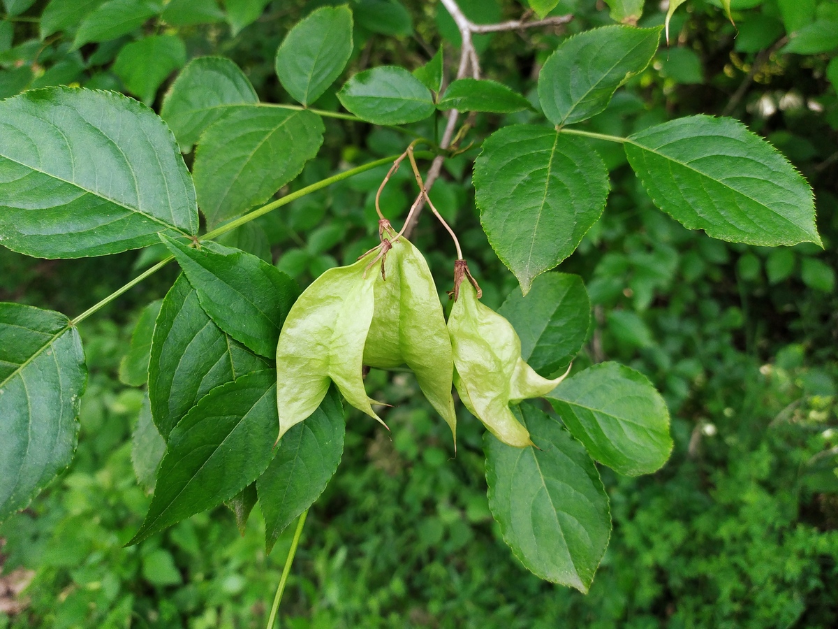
Which is further into the scene, the inflated seed capsule located at (412,327) or the green plant stem located at (241,221)?
The green plant stem, I'd say.
Estimate the camera's range to the light green leaf located at (723,181). A rough figure will do.
Maybe 6 in.
What depth would a depth sensor at the camera report for the point at (104,26)? A rough figure will do.
Approximately 9 in.
